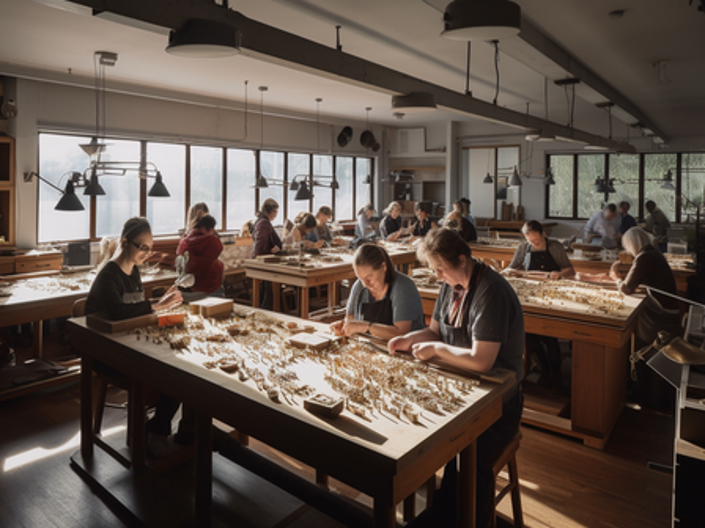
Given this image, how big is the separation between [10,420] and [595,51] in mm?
6449

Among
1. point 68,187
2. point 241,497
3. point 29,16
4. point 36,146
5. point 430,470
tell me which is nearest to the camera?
point 430,470

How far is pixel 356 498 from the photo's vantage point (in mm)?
3056

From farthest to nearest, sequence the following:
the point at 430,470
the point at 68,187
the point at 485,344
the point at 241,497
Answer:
the point at 68,187 > the point at 241,497 > the point at 485,344 > the point at 430,470

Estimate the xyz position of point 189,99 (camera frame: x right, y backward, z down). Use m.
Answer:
(-2.55, -8.46, -2.57)

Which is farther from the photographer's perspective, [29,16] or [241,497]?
[29,16]

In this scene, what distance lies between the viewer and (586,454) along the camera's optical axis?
12.2 ft

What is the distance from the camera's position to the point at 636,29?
5.22 metres

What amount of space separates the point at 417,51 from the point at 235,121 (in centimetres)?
479

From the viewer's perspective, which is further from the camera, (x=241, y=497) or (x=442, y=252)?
(x=241, y=497)

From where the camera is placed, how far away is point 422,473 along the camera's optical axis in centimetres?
190

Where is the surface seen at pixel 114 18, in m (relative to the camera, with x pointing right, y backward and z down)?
(-1.07, -2.40, -1.10)

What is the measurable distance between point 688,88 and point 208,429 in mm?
8896

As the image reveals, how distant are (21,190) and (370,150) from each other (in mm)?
8097

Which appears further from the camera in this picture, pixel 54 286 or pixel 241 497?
pixel 54 286

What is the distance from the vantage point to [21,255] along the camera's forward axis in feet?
20.8

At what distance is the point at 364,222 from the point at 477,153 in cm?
528

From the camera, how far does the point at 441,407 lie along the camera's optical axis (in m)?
2.12

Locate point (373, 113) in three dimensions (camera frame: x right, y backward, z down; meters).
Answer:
(0.41, -11.01, -3.00)

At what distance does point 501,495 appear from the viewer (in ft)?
8.48

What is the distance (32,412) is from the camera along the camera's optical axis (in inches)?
165

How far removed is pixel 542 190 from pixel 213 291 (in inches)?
374

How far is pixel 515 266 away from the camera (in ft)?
19.2
